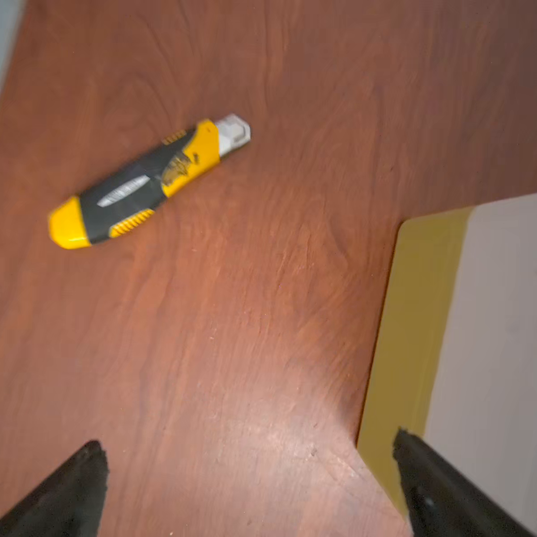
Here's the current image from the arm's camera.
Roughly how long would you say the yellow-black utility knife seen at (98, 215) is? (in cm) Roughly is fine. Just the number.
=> 16
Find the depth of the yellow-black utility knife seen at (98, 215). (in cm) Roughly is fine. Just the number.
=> 21
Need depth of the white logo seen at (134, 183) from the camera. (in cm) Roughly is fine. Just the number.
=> 22
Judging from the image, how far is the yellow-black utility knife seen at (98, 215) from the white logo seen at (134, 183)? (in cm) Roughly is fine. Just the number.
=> 3
